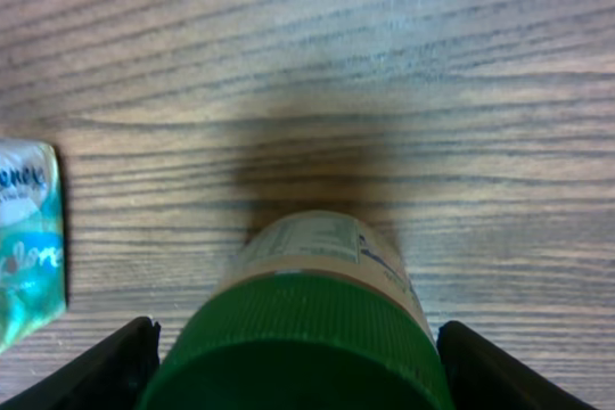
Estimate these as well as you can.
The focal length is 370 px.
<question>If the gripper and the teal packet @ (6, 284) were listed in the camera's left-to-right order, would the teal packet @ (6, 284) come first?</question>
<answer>Yes.</answer>
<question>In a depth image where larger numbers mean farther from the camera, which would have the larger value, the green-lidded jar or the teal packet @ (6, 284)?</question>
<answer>The teal packet.</answer>
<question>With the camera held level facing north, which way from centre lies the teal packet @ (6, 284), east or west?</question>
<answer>West.</answer>
